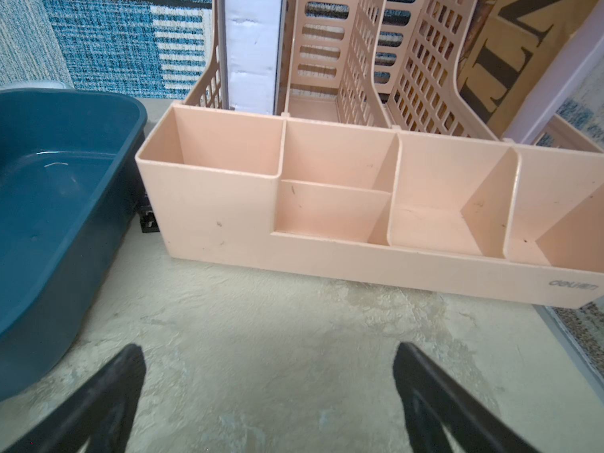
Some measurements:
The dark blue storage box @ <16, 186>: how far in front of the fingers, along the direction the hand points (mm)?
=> It's 176 millimeters.
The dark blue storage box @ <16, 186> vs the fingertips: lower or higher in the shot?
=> In the shot, the dark blue storage box @ <16, 186> appears higher than the fingertips.
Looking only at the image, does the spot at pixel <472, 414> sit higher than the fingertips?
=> No.
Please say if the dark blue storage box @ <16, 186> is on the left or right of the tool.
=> Going by the photo, left.
